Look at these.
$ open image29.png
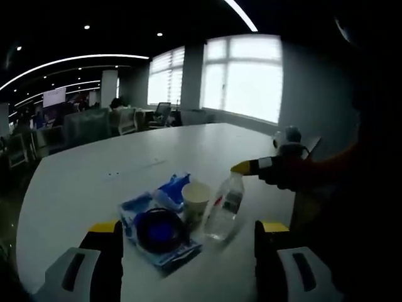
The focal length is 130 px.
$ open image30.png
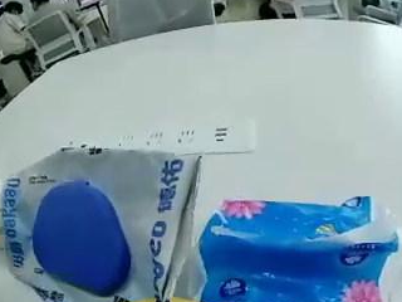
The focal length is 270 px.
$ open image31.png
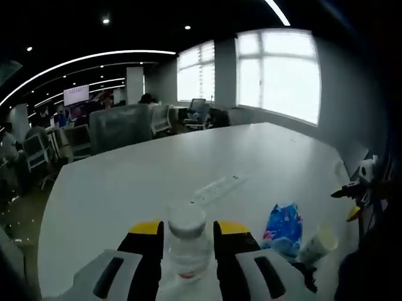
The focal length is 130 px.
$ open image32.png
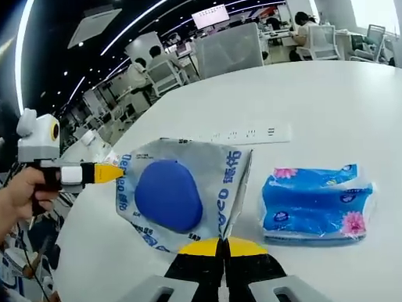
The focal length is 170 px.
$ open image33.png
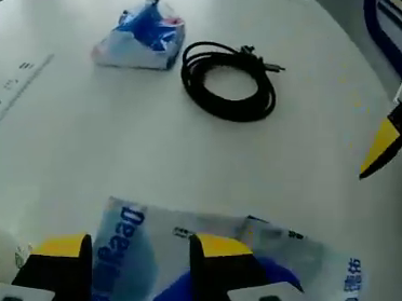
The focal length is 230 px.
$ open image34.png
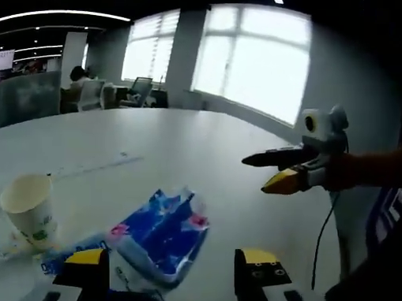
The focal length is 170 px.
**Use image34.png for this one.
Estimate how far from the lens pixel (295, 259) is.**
252 mm

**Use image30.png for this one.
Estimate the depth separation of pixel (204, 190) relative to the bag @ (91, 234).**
123 mm

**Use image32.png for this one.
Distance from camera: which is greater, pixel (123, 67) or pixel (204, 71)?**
pixel (123, 67)

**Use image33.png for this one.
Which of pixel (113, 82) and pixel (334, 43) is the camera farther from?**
pixel (334, 43)

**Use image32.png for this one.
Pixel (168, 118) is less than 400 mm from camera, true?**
no

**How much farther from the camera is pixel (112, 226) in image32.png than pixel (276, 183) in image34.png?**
155 mm

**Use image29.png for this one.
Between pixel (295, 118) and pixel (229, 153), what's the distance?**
1644 mm

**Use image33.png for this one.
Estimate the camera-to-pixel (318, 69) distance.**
285 mm

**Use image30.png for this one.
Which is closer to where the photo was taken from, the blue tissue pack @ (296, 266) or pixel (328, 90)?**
the blue tissue pack @ (296, 266)

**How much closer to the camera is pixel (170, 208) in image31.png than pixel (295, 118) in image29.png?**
1184 mm

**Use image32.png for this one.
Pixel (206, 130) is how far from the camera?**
448 mm

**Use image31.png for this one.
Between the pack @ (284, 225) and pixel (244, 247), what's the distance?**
259 mm

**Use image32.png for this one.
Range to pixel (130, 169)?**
226 mm

